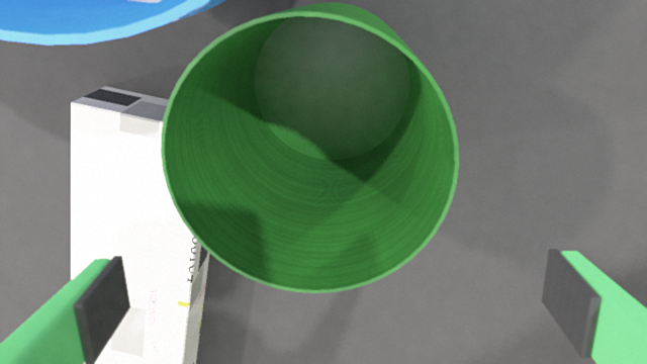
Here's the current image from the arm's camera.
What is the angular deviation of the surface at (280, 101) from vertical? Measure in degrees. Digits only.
90
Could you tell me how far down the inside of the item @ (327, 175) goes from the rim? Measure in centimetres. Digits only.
10.2
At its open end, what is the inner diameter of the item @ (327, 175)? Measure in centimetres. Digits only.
8.0
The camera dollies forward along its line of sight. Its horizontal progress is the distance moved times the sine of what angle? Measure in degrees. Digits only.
23
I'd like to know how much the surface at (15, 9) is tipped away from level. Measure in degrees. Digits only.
89
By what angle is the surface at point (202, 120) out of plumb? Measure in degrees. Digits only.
2
